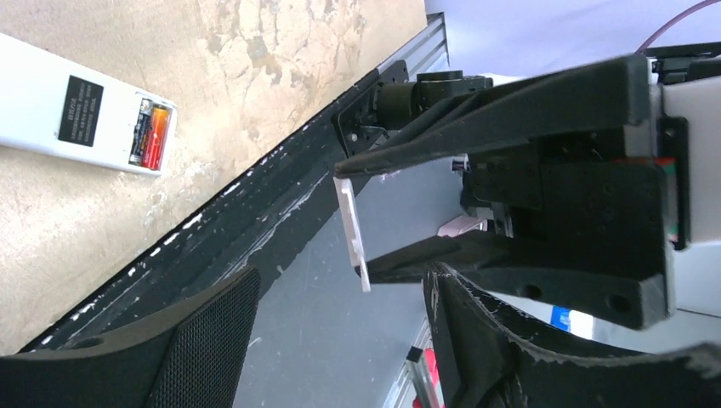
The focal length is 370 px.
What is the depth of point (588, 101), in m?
0.12
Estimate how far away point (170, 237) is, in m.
0.28
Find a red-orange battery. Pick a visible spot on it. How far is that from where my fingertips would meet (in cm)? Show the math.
Where the fingertips would meet: pixel (346, 267), depth ≈ 14.8 cm
Red-orange battery: pixel (158, 118), depth ≈ 24.9 cm
Ahead = object depth − fingertip depth = 24.9 − 14.8 = 10.1 cm
Right of the fingertips ≈ -13.5 cm
Down from the fingertips ≈ -8.5 cm
Straight-line distance = √(ahead² + right² + down²) = √(10.1² + (-13.5)² + (-8.5)²) = 18.9 cm
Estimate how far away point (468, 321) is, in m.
0.10
